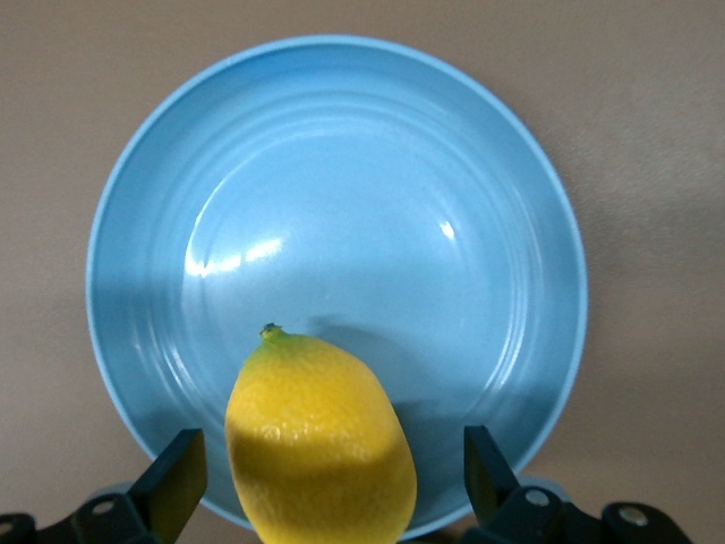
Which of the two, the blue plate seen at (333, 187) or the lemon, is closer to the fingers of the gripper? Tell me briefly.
The lemon is the nearer one.

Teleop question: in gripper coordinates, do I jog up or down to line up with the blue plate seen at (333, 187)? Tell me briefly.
Move up.

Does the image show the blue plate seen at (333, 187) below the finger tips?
No.

